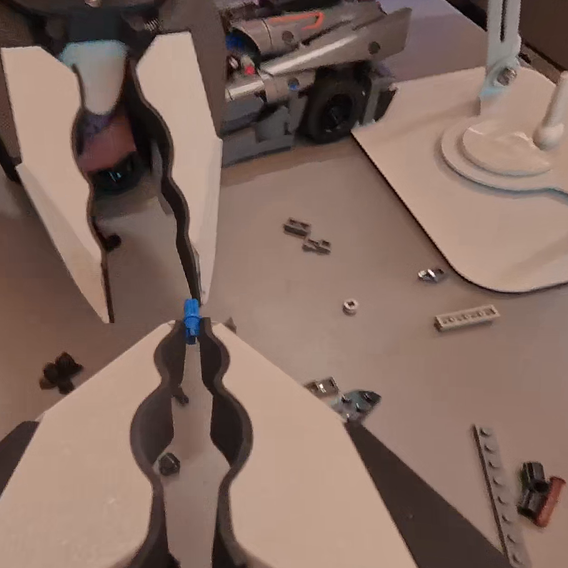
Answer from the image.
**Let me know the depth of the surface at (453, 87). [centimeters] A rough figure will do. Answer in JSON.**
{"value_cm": 46}

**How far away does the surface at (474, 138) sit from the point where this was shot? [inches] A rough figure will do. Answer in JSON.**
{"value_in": 16}

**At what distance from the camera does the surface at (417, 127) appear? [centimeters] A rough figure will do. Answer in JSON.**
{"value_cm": 42}

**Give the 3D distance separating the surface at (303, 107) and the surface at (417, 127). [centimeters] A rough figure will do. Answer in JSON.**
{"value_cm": 9}

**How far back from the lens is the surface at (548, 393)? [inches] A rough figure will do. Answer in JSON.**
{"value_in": 10}

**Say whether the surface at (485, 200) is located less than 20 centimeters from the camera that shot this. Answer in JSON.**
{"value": false}

